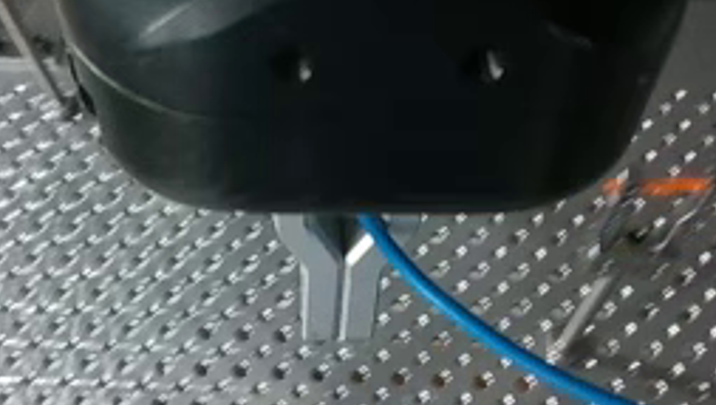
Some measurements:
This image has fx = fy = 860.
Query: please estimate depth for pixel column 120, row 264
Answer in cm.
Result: Looks like 46.0 cm.
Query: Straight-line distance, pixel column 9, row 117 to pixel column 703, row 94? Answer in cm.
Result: About 39.8 cm.
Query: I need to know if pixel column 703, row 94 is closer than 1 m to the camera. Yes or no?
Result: Yes.
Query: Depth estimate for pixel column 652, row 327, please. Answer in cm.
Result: Depth: 43.8 cm.
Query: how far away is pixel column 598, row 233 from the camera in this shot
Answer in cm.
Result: The depth is 46.3 cm.
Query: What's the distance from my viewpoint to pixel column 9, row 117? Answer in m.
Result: Estimated at 0.506 m.
